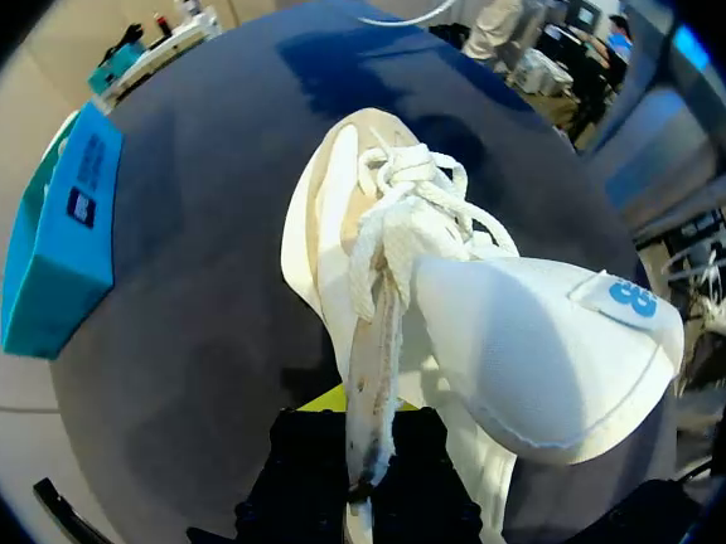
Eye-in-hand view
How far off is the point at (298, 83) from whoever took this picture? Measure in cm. 30.9 centimeters
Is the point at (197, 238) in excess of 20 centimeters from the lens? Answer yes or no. yes
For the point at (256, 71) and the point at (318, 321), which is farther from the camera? the point at (256, 71)
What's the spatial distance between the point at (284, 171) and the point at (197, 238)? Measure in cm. 11.8 centimeters
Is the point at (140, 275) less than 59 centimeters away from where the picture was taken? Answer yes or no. yes
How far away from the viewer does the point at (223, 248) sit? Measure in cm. 24.0 centimeters
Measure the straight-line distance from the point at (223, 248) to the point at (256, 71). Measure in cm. 33.9 centimeters
